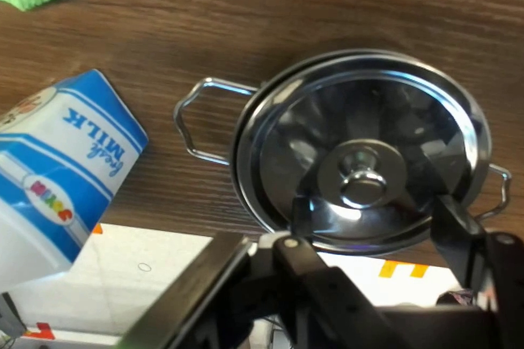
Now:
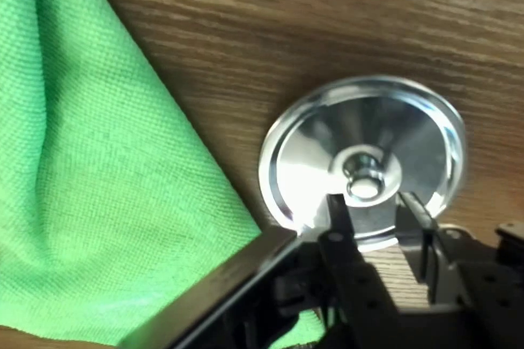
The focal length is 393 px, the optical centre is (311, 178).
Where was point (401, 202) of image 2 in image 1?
moved
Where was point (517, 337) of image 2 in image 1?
on the gripper
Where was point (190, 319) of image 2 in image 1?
on the gripper
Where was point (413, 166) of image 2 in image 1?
moved
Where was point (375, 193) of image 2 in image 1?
moved
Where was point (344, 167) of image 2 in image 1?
moved
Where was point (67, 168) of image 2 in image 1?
out of view
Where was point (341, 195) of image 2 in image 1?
moved
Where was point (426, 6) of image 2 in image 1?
out of view
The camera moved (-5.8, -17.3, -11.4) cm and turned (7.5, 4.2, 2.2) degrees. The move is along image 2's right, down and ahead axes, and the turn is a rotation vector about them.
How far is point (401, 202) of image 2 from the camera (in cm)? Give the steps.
Same point in image 1: it moved, so can't triangulate
Estimated depth ≈ 16.8 cm
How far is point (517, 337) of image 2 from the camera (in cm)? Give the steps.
Same point in image 1: it moves with the camera, so can't triangulate
Estimated depth ≈ 7.6 cm
